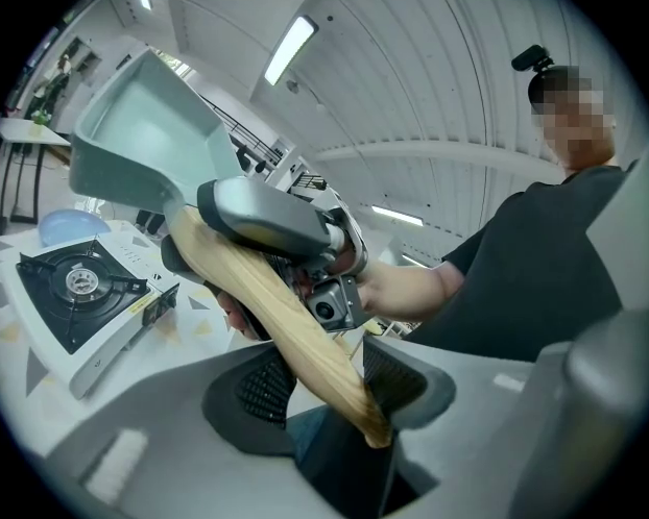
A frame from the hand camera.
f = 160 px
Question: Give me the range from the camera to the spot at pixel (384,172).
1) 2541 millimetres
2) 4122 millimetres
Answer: 1

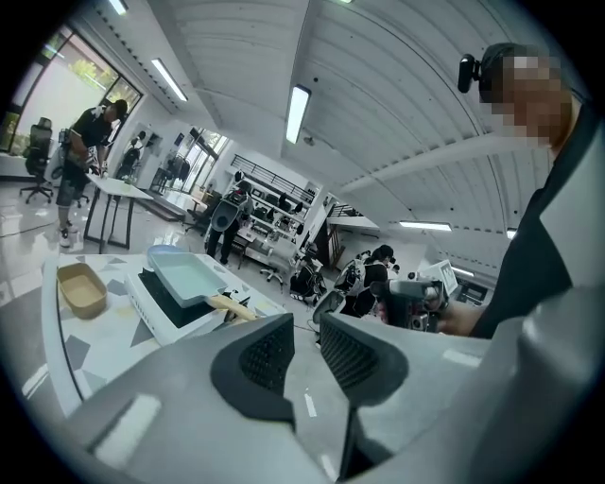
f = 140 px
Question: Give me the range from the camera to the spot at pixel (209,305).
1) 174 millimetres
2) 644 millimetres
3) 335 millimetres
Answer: 3

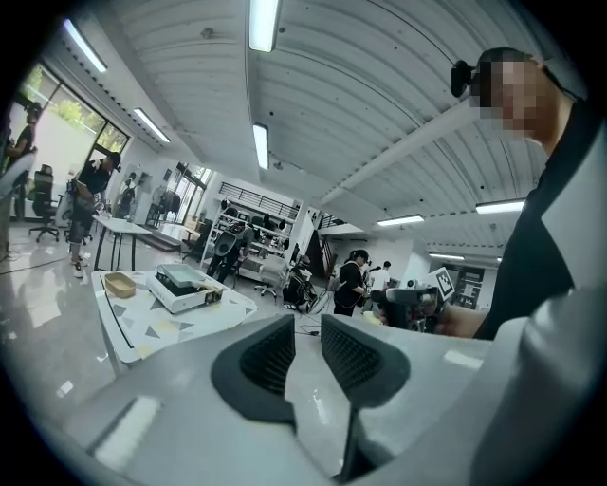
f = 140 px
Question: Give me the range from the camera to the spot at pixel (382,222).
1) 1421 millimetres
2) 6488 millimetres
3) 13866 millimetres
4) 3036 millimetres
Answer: 4

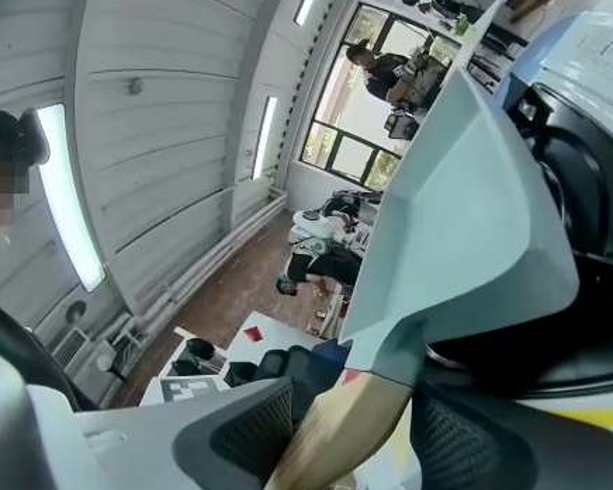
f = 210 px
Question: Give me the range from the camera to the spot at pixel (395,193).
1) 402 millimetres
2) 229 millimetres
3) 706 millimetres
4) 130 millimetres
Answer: 2

